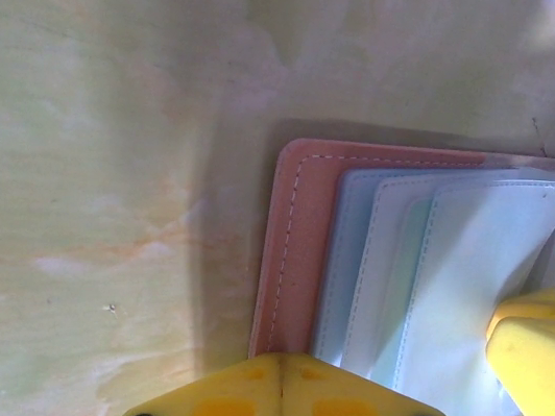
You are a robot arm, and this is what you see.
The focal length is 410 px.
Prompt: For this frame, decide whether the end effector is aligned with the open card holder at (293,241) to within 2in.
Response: yep

